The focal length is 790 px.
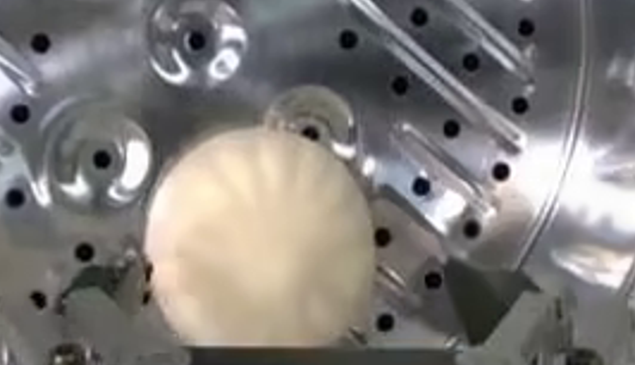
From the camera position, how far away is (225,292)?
24.5 centimetres

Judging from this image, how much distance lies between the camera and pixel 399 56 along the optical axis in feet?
0.92

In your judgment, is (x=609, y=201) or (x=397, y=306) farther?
(x=397, y=306)

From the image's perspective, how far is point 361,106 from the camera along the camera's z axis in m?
0.28

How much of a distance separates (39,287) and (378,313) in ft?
0.39

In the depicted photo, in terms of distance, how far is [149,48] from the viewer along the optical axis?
10.40 inches

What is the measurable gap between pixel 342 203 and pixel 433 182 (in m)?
0.05

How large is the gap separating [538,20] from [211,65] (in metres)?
0.12

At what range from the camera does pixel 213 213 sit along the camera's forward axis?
24.3 cm

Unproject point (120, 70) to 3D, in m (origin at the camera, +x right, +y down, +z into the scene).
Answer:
(-0.067, -0.038, 0.264)

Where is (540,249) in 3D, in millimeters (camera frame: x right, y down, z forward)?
(76, 22, 283)

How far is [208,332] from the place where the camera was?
25.0 centimetres

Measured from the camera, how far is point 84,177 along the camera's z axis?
0.875 ft

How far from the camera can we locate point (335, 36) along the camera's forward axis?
276 mm

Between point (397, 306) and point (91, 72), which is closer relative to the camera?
point (91, 72)

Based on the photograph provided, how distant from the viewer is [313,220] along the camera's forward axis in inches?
9.70

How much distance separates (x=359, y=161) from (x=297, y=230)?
0.165 ft

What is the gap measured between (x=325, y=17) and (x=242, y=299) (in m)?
0.10

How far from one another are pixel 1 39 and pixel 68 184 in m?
0.05

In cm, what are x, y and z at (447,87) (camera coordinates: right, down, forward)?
(4.6, -3.5, 28.6)
